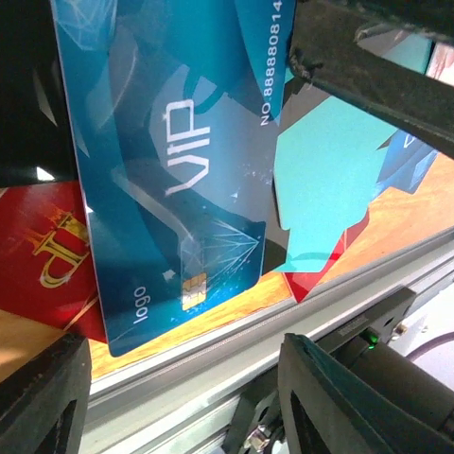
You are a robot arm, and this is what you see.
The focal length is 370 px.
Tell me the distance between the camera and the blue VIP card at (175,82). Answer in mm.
around 73 millimeters
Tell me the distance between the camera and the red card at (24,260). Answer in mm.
around 74 millimeters
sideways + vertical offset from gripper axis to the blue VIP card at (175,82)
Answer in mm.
2 millimeters left, 65 millimeters up
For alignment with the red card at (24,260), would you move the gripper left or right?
left
